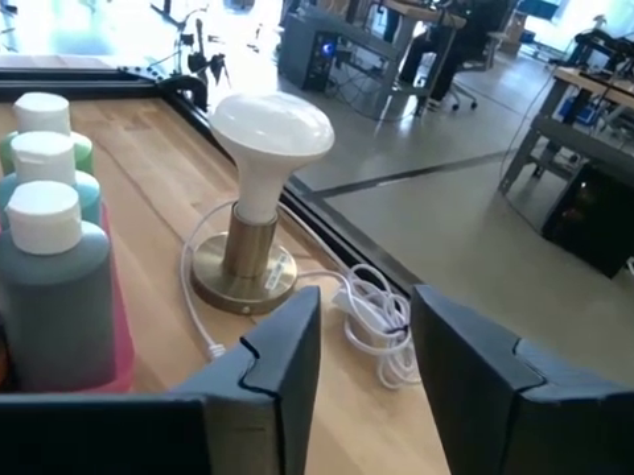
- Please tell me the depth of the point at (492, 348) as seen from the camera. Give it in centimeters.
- 6.9 cm.
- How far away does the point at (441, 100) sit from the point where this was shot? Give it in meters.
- 4.000 m.
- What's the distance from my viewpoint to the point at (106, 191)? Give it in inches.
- 18.6 in.
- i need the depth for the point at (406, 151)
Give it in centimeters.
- 309.3 cm.
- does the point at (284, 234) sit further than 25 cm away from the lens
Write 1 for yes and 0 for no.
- 1
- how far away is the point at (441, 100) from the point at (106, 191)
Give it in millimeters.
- 3996 mm.
